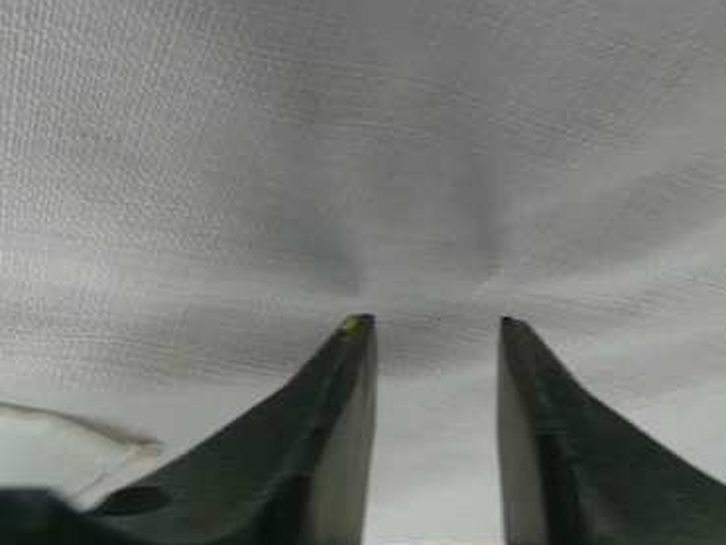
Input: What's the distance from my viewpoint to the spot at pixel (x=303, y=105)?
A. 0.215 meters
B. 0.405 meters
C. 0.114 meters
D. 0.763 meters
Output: C.
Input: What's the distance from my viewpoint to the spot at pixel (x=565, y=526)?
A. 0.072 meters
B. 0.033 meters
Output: A.
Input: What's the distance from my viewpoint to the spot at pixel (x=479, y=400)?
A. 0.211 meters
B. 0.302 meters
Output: A.
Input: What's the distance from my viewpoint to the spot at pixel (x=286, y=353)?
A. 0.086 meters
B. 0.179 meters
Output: B.
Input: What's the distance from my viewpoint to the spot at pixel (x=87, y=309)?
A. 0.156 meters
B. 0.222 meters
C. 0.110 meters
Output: A.
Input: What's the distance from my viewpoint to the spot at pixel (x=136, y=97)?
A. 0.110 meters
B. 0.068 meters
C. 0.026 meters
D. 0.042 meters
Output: A.
